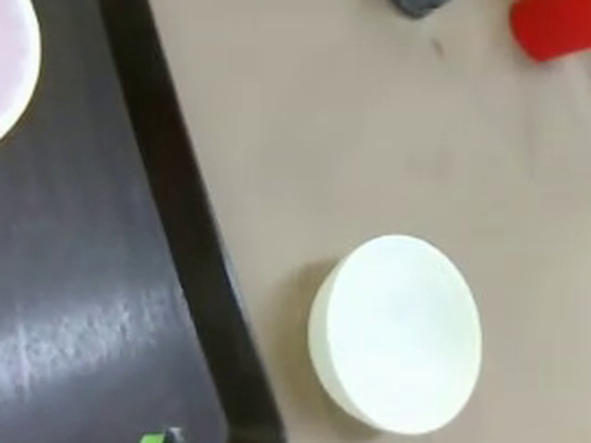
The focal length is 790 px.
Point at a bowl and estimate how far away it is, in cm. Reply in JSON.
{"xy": [395, 321], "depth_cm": 43.7}
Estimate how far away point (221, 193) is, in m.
0.45
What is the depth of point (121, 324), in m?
0.38
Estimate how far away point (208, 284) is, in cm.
40.2
